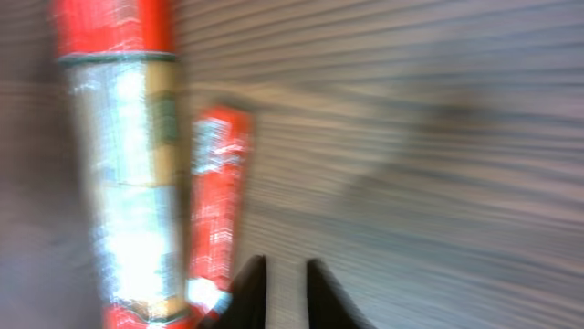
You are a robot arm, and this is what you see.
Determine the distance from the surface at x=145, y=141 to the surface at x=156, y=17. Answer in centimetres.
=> 7.6 cm
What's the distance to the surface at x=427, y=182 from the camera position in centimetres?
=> 14.1 cm
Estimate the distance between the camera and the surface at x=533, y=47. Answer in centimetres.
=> 11.6 cm
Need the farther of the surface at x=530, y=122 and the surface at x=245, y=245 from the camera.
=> the surface at x=245, y=245
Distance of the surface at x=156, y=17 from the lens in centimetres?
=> 18.0 cm
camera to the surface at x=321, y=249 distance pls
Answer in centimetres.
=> 17.3 cm
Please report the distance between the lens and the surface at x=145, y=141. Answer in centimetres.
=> 18.5 cm
